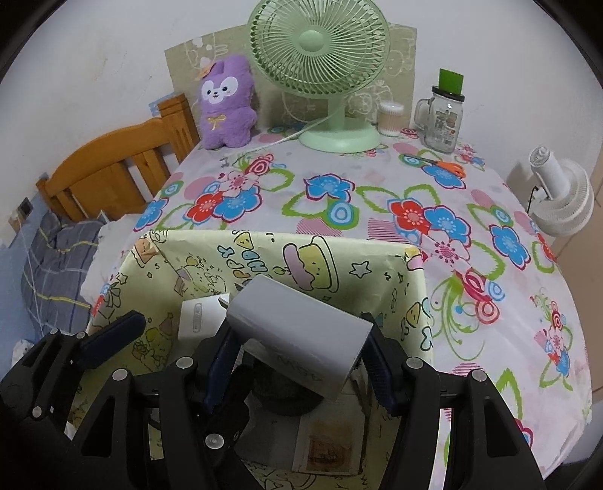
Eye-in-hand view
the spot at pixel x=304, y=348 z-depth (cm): 8
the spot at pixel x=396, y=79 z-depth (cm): 39
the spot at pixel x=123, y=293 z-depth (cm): 13
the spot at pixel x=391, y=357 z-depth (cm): 8
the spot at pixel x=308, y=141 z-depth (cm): 41
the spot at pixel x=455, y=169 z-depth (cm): 35
